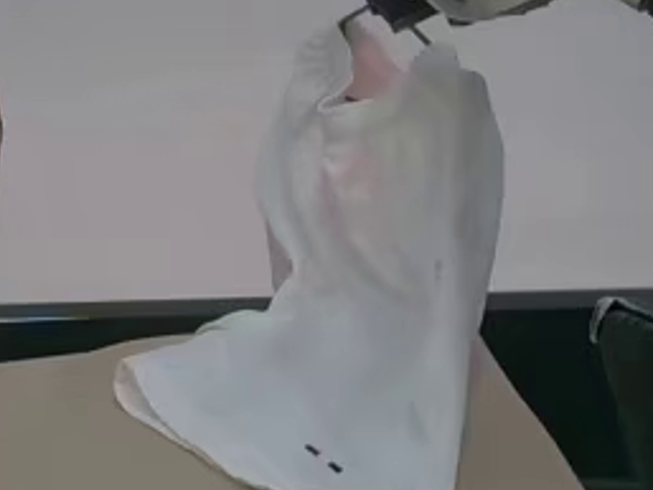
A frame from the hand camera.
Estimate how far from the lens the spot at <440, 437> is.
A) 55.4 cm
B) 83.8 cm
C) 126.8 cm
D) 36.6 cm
A
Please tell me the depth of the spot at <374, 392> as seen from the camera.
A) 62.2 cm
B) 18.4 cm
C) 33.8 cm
A
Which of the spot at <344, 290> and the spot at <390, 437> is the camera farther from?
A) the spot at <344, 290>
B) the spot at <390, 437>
A
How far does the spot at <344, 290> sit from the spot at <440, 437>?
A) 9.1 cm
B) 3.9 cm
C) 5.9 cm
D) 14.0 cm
D
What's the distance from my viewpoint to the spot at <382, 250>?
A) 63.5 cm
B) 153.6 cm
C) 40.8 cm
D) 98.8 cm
A
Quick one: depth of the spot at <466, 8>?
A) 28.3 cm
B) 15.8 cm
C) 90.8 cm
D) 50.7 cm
D
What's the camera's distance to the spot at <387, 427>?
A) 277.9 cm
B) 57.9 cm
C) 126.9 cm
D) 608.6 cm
B
